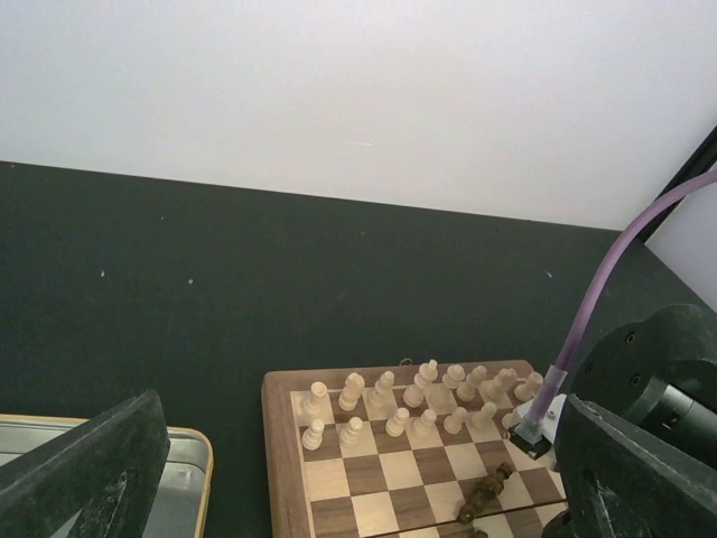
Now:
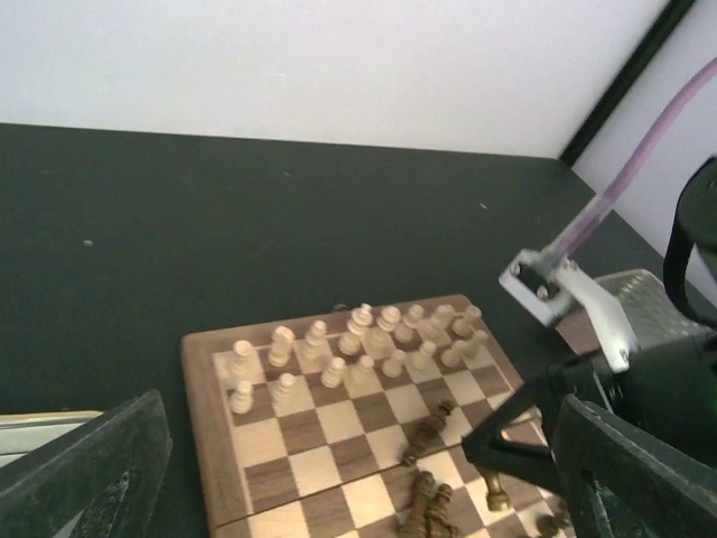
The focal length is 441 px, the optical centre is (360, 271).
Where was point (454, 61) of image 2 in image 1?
[526, 136]
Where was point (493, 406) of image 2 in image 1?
[552, 475]
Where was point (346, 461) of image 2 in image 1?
[404, 509]
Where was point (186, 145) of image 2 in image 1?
[277, 201]
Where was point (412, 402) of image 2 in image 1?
[471, 461]
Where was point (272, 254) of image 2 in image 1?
[346, 306]
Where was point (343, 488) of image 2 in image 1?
[400, 535]
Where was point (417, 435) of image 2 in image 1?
[474, 494]
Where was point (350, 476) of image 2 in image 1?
[407, 525]
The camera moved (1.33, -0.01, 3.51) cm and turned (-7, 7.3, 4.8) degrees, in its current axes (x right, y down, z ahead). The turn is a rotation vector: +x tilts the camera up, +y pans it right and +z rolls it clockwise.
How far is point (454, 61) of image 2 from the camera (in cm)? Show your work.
Match in image 1: (526, 136)
Lens distortion: small
Corrected for the turn = (526, 136) rotated by (7, -7.3, -4.8) degrees = (457, 69)
Parallax in y = 69 - 61 = 8 px, too small to triangulate
Estimated depth ≈ 67.3 cm
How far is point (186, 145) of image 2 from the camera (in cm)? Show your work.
Match in image 1: (277, 201)
Lens distortion: small
Corrected for the turn = (277, 201) rotated by (7, -7.3, -4.8) degrees = (206, 151)
Parallax in x = 206 - 186 = 20 px
Pixels from centre = 206 - 360 = -154 px
Depth = (focal length · move right - pixels from centre · move ahead) / parallax = (441 · 1.33 - (-154) · 3.51) / 20 = (586.53 - (-540.54)) / 20 = 1127.07 / 20 = 56.4 cm
